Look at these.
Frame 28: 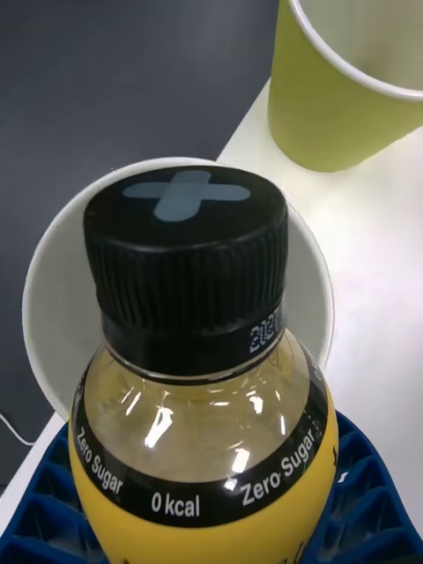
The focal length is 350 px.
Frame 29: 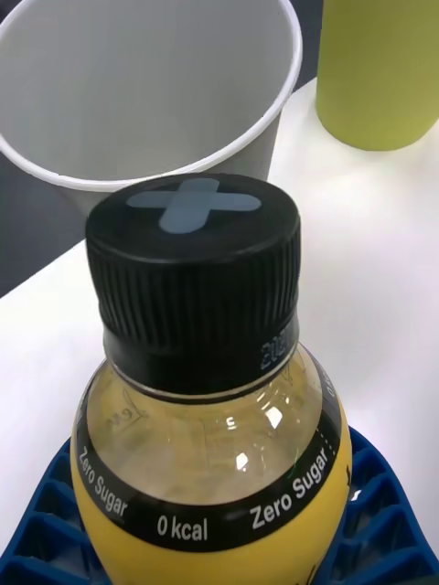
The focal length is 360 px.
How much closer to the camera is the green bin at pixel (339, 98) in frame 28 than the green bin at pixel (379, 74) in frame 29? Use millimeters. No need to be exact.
88 mm
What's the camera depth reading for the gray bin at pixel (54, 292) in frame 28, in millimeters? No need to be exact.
about 252 mm
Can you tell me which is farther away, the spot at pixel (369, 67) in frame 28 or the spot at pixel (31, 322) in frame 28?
the spot at pixel (369, 67) in frame 28
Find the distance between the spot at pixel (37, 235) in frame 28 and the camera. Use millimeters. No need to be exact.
about 457 mm
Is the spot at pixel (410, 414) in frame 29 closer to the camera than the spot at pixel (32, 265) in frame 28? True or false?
false
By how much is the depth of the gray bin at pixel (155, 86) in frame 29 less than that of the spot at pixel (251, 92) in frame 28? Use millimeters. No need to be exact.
115 mm
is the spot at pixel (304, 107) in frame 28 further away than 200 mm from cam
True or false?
true
